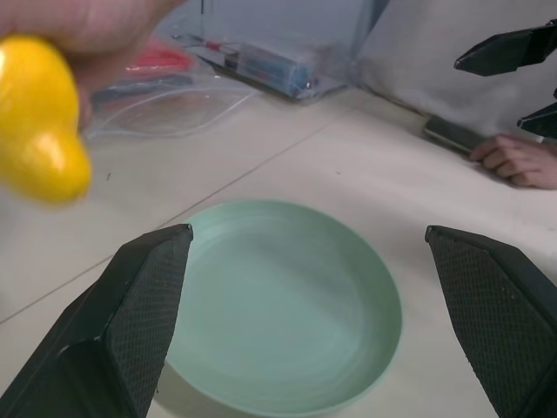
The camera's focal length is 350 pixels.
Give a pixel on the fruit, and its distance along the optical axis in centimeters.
column 39, row 131, 11.5 cm

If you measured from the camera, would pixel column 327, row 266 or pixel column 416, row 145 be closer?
pixel column 327, row 266

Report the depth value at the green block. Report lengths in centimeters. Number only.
Not in the image

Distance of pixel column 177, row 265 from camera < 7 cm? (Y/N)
N

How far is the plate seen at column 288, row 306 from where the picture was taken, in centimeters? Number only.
27.0

